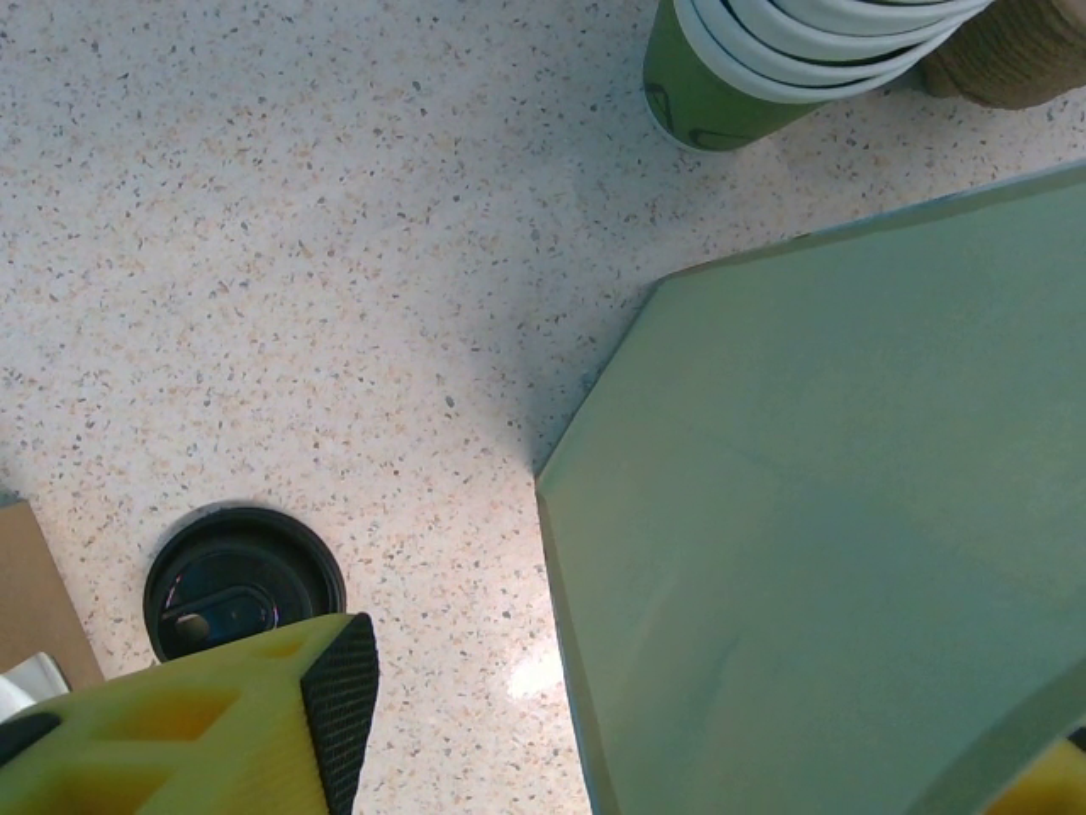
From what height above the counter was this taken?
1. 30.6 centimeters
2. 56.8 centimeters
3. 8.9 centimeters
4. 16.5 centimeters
1
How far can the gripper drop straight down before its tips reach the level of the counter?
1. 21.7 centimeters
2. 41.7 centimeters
1
